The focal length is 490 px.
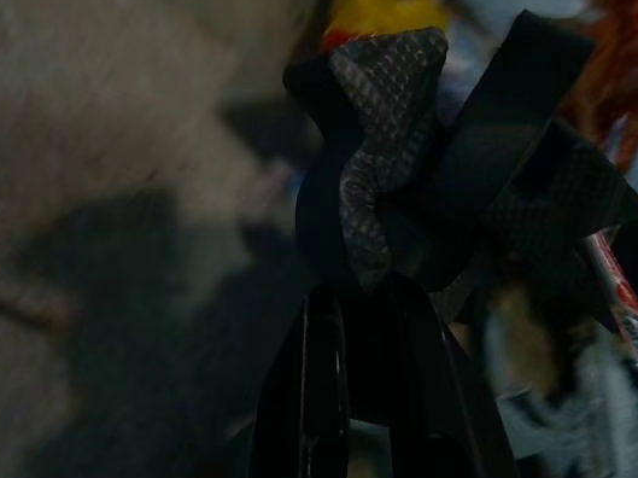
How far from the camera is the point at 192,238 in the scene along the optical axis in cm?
13.9

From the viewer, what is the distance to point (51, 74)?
12.9cm

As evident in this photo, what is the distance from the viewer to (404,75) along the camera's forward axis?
0.101m

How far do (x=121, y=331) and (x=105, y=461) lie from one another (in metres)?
0.029

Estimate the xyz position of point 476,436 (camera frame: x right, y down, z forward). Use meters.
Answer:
(0.023, 0.028, 0.071)

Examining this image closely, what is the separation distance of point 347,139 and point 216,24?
95 mm

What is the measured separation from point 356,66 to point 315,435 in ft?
0.218

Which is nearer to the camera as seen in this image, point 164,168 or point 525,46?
point 525,46

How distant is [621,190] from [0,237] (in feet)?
0.466

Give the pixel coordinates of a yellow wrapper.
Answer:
(386, 3)

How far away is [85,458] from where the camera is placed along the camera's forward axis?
10.9 cm

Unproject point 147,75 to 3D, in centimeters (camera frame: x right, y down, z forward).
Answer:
(-5.2, -5.0, 14.7)

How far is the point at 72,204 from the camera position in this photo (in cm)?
12.2

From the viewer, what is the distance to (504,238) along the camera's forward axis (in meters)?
0.119

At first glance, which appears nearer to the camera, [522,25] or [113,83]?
[522,25]

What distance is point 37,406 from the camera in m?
0.107

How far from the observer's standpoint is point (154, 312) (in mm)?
127
